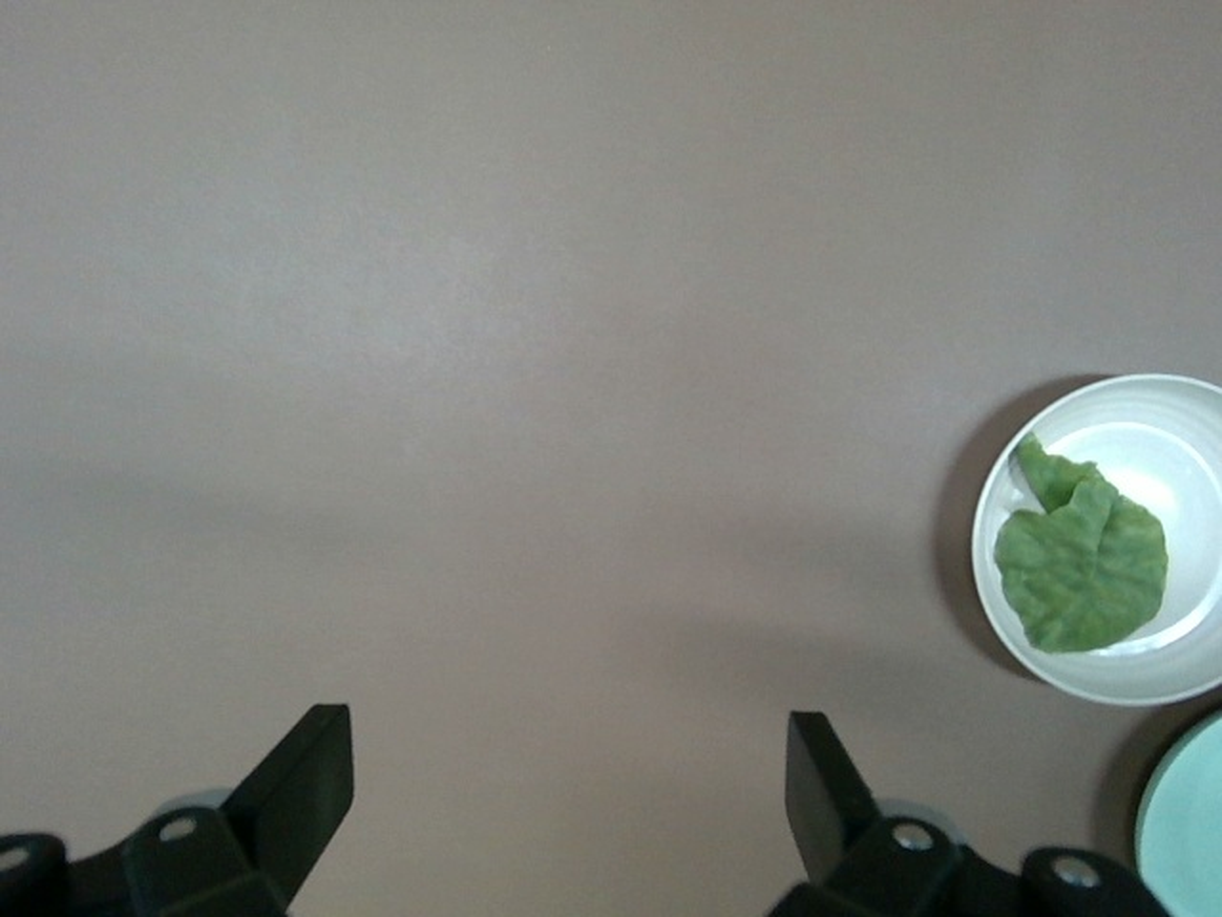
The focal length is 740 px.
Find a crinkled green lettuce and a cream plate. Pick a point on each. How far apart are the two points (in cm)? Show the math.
Crinkled green lettuce: pixel (1079, 562), depth ~ 44.1 cm
Cream plate: pixel (1179, 453), depth ~ 44.5 cm
Gap in the image plane ~ 9.1 cm
Depth gap = 44.5 - 44.1 = 0.4 cm
Distance = sqrt(gap in the image plane**2 + depth gap**2) = sqrt(9.1**2 + 0.4**2) = 9.1 cm
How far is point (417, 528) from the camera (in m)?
0.467
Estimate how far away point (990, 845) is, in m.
0.475
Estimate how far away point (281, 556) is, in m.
0.470
